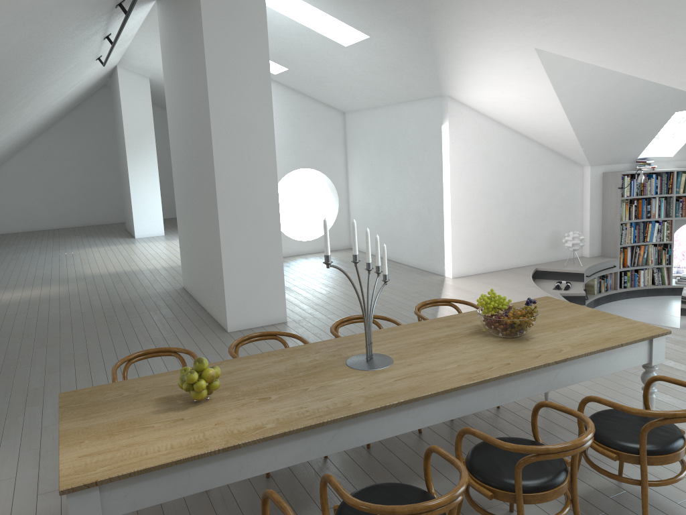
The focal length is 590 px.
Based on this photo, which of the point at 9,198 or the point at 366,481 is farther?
the point at 9,198

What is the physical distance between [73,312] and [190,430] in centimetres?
598

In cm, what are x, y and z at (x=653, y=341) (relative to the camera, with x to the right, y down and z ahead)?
(185, 61, 355)

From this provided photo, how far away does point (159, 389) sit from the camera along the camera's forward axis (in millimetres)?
3069

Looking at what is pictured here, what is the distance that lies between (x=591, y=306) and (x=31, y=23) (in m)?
8.21

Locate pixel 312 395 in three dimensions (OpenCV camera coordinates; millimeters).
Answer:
(-148, 760, 2890)

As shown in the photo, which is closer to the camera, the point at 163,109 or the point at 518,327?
the point at 518,327

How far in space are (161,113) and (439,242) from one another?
12.6 meters

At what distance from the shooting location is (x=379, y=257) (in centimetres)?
338

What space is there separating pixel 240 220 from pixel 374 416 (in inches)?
162

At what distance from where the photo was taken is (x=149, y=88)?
14.4 metres

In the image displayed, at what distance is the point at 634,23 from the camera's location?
4916 mm

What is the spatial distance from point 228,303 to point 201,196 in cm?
138

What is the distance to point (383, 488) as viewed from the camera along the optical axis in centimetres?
262

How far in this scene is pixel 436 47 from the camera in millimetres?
6768

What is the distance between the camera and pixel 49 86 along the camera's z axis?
8545 mm

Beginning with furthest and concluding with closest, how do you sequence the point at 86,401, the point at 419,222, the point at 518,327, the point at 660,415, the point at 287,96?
the point at 287,96 → the point at 419,222 → the point at 518,327 → the point at 86,401 → the point at 660,415

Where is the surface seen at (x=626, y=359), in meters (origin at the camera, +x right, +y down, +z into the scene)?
(1.67, 0.70, 3.49)

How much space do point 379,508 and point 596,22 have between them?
4581mm

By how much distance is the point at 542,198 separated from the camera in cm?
926

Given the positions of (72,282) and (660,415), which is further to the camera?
(72,282)

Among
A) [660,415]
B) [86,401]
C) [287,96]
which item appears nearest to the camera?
[660,415]

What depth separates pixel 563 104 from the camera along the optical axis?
7247 mm
